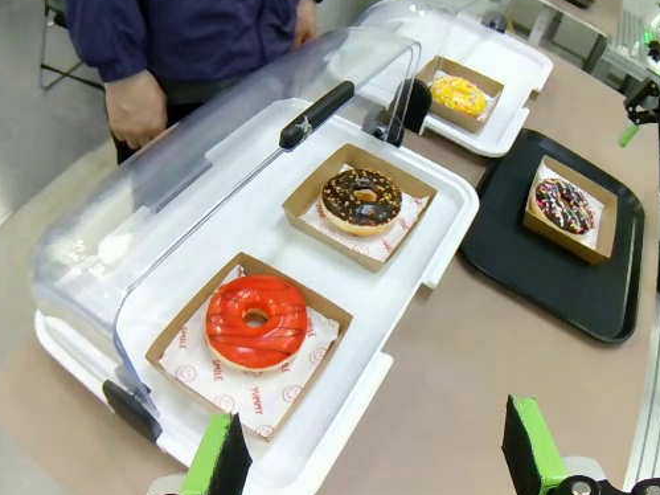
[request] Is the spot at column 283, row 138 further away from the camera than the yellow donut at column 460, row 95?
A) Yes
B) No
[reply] B
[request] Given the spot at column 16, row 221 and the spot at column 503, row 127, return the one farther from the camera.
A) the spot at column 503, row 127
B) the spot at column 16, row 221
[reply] B
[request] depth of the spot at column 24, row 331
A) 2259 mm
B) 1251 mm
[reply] B
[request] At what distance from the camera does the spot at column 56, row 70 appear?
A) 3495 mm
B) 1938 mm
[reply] B
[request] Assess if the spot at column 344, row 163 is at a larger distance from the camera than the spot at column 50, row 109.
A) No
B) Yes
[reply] A
